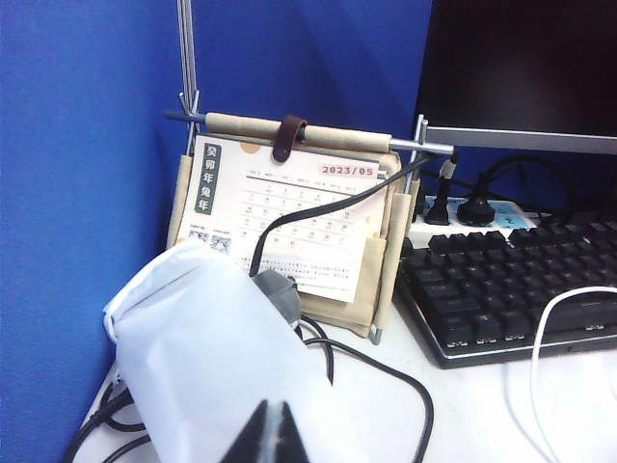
**Question:** Which one is deeper in the image, the surface at 25,118 or the surface at 525,158?
**Answer:** the surface at 525,158

**Question:** What is the true 3D distance from the surface at 25,118 to the surface at 491,268? Use centimeters.
**Answer:** 35.1 centimetres

**Question:** The surface at 354,247 — depth? Use centimeters.
**Answer:** 33.9 centimetres

**Question:** What's the range from the camera to the surface at 137,420? Use centimeters.
**Answer:** 27.6 centimetres

**Question:** Determine whether the surface at 286,262 or the surface at 558,439 is closer to the camera.
**Answer:** the surface at 558,439

